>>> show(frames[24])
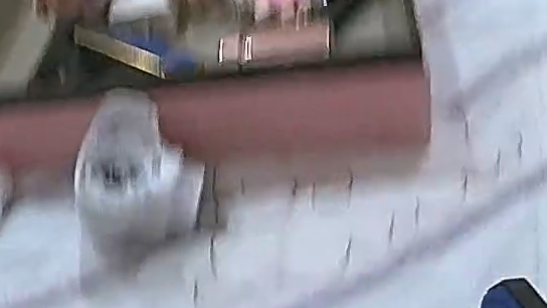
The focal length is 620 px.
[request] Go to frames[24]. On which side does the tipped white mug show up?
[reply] left
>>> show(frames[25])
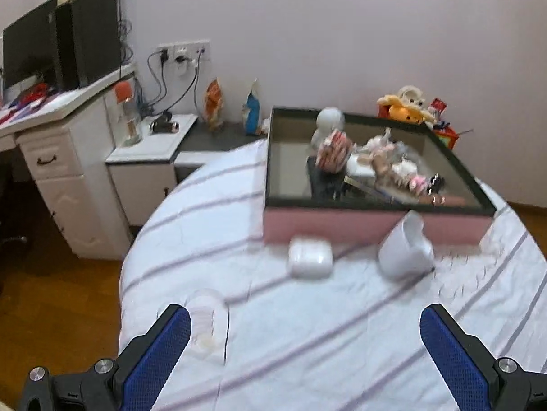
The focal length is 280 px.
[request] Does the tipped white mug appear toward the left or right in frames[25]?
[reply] right
